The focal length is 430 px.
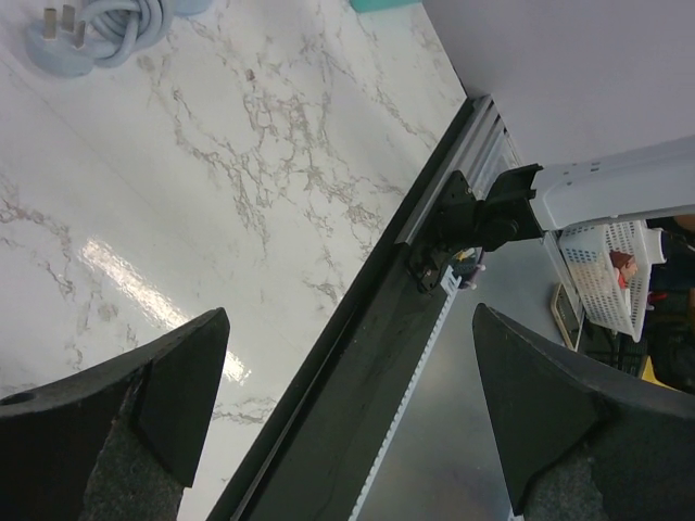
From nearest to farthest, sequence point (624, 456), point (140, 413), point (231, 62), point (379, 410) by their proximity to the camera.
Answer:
point (624, 456), point (140, 413), point (231, 62), point (379, 410)

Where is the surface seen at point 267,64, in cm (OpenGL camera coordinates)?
(-8.5, 19.4, -41.6)

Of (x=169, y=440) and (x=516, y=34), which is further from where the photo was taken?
(x=516, y=34)

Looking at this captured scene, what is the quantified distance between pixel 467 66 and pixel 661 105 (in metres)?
0.306

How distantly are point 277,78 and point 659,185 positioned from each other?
14.89 inches

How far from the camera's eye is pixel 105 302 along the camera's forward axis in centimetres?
30.0

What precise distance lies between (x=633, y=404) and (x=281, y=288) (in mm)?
361

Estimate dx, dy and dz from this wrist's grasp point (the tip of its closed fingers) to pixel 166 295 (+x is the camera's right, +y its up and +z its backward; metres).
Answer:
(-0.144, -0.008, -0.181)

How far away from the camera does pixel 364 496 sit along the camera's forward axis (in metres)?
0.459

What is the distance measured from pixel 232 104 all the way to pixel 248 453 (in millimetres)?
312

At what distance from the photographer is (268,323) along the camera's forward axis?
0.395m

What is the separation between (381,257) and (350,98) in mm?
192

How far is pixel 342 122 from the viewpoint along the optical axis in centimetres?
48.5

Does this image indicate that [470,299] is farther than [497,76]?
No

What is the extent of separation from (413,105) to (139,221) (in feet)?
1.329

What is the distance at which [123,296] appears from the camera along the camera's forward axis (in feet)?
1.010

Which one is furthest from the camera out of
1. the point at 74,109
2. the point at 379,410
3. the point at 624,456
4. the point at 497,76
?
the point at 497,76

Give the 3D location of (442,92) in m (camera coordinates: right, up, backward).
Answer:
(0.134, 0.257, -0.642)

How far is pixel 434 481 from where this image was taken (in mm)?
555

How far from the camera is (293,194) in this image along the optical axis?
1.399 ft

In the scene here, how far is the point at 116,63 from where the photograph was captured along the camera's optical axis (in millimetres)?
305

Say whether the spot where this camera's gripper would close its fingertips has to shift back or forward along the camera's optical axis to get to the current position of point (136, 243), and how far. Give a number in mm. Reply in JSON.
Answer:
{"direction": "forward", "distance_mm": 168}

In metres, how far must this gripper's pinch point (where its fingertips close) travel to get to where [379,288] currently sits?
0.357

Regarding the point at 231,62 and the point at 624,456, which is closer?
the point at 624,456

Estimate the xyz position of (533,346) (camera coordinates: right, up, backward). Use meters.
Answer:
(0.043, -0.020, -0.102)

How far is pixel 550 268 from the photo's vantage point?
0.880 meters

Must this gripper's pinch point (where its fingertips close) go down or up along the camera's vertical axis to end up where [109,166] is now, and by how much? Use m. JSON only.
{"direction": "up", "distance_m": 0.088}
